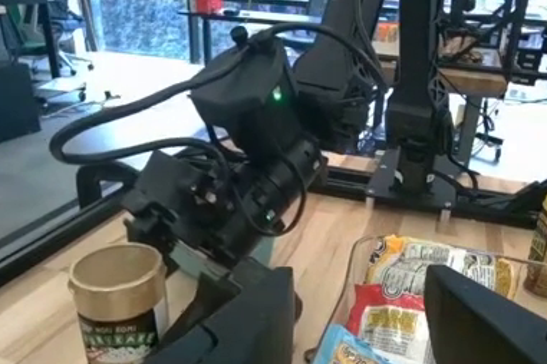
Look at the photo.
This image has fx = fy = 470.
> How far does the hand need to go straight ahead to be even with the cup at 121,311, in mm? No need to be exact.
130 millimetres.
> left or right to line up w/ the cup at 121,311?
Left.
